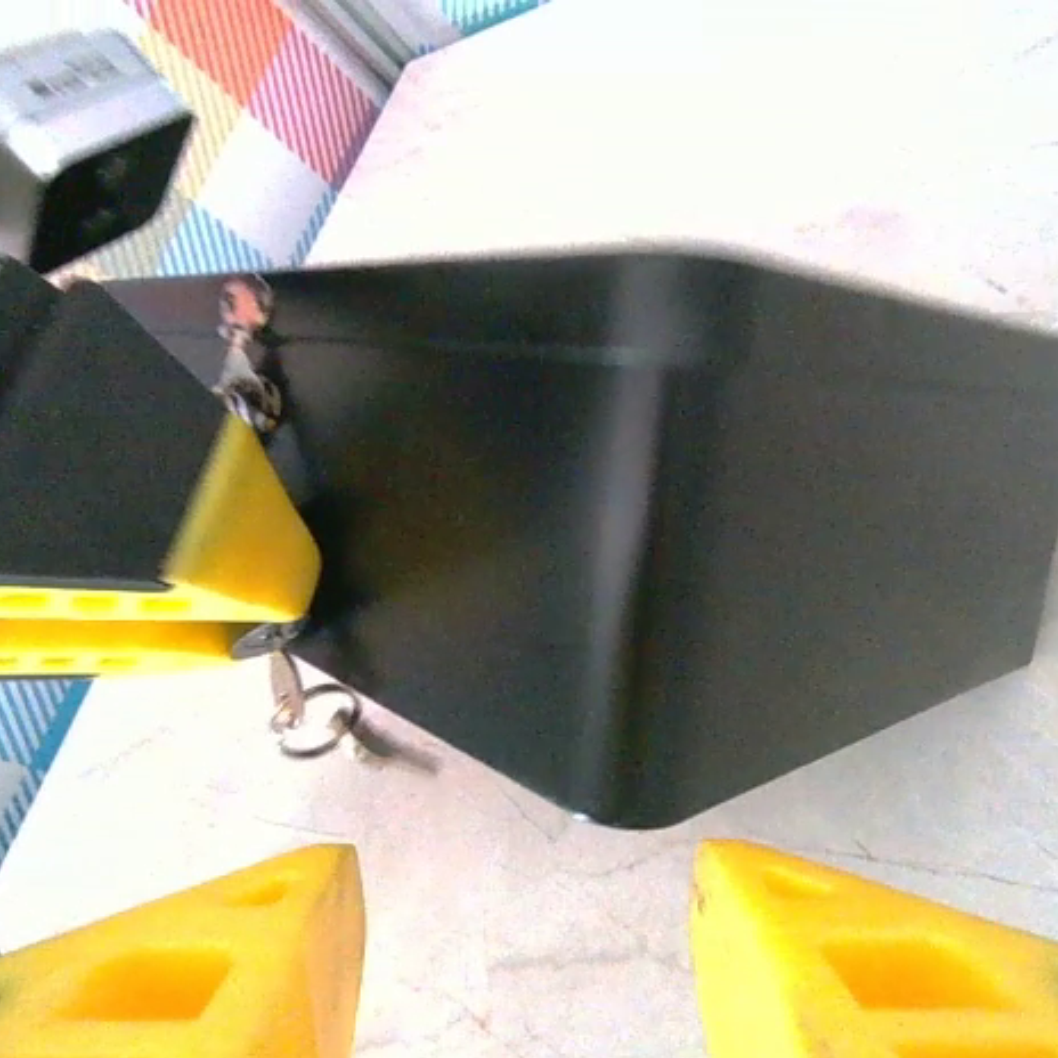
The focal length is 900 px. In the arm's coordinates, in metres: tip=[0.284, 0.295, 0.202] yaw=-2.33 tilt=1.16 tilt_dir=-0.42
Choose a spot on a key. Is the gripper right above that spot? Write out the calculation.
Key: pixel (281, 676)
Spot straight below the gripper: (1001, 1031)
Gap right in the image: about -0.088 m
Gap up in the image: about 0.062 m
Image right, in the arm's axes = (cos(yaw), sin(yaw)) = (cos(-2.33), sin(-2.33)) = (-0.688, -0.725)
Image up, in the arm's axes = (-sin(yaw), cos(yaw)) = (0.725, -0.688)
Move = gap right * image right + gap up * image up = -0.088 * (-0.688, -0.725) + 0.062 * (0.725, -0.688) = (0.105, 0.021) m
Target = tip + move = (0.284, 0.295) + (0.105, 0.021) = (0.389, 0.316) m
Distance to move = sqrt(0.105^2 + 0.021^2) = 0.107 m
Lined up (within 0.02 m)? 0.107 >= 0.02, so no
